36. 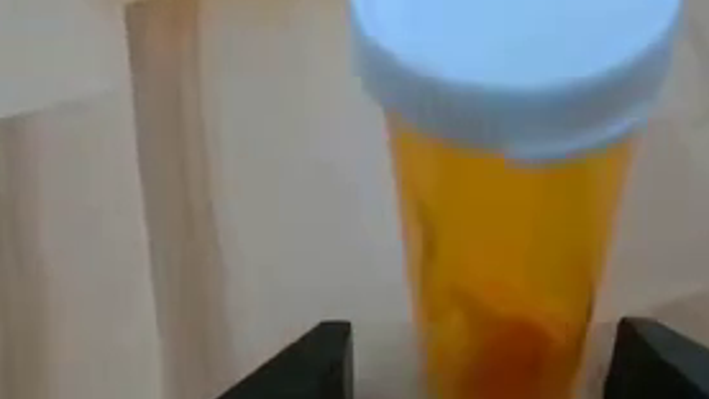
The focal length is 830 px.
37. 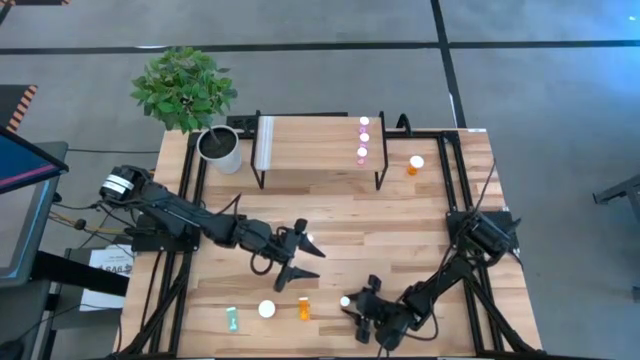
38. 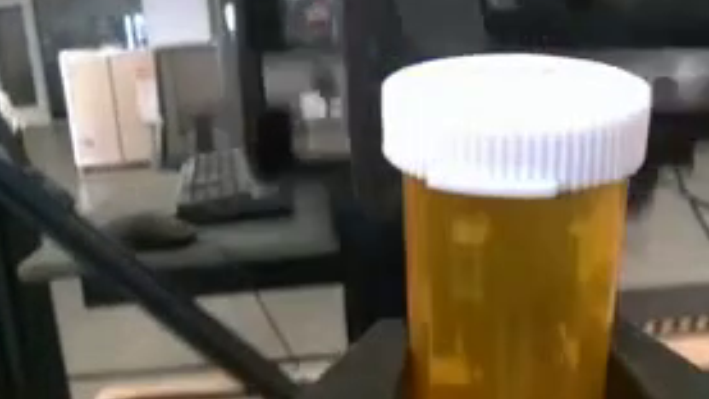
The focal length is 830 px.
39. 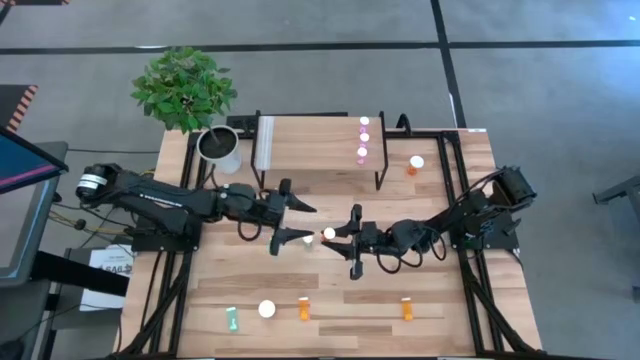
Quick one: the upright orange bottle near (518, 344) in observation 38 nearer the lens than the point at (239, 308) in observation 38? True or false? True.
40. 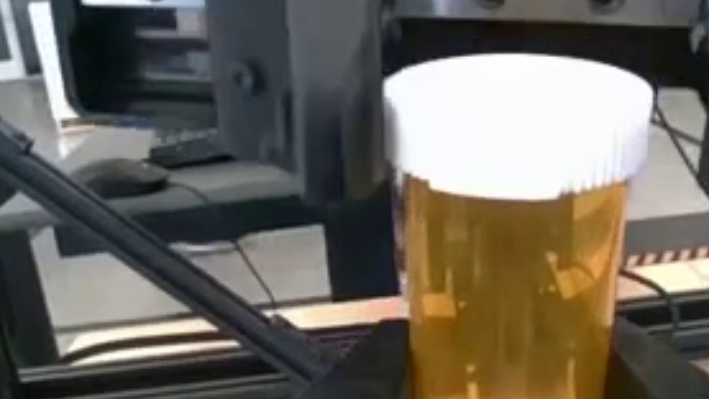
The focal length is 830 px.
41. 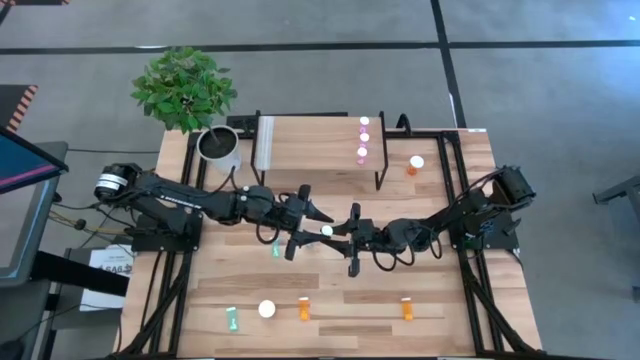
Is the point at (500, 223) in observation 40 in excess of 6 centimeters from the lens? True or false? True.
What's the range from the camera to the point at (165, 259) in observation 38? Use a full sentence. The point at (165, 259) in observation 38 sits 92.3 centimeters from the camera.
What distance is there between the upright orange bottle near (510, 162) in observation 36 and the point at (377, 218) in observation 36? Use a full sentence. Going straight from the upright orange bottle near (510, 162) in observation 36 to the point at (377, 218) in observation 36 covers 6.2 centimeters.
